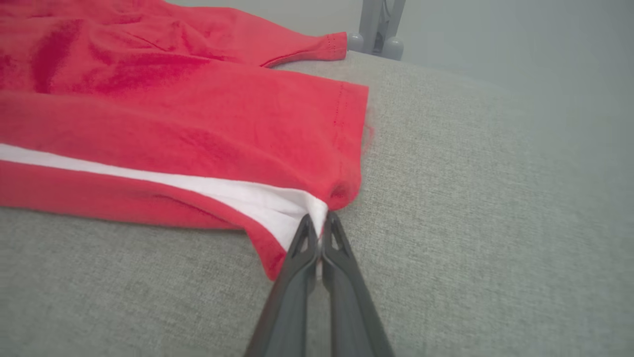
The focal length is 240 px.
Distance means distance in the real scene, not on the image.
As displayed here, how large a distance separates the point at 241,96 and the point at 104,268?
0.12 metres

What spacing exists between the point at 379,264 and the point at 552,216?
0.367ft

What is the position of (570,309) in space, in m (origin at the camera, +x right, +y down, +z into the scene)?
(0.125, 0.055, 0.114)

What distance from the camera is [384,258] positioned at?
0.12 meters

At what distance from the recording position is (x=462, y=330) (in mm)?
108

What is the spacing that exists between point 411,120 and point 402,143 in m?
0.03

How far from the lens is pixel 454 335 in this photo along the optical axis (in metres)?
0.11

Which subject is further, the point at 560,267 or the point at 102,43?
the point at 102,43

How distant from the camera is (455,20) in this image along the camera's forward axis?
0.39 m

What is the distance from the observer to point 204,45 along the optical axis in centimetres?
19.1

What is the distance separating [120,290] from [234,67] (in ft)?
0.50

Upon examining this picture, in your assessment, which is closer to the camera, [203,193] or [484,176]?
[203,193]

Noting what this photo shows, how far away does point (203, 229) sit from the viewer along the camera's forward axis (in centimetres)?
12.4

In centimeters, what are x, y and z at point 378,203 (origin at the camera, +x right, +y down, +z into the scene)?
(3.5, 0.3, 13.7)

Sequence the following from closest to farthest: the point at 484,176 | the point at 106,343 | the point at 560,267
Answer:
the point at 106,343
the point at 560,267
the point at 484,176

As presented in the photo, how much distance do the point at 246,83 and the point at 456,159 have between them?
148 millimetres

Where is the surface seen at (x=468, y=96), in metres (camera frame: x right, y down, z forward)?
(0.123, -0.082, 0.195)

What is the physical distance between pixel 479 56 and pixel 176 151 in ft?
1.70

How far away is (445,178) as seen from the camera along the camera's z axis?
0.15 m

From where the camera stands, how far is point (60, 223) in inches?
4.83

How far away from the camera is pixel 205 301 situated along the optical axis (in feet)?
0.35

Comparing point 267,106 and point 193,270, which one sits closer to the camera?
point 193,270

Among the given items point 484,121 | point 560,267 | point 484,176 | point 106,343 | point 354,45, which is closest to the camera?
point 106,343
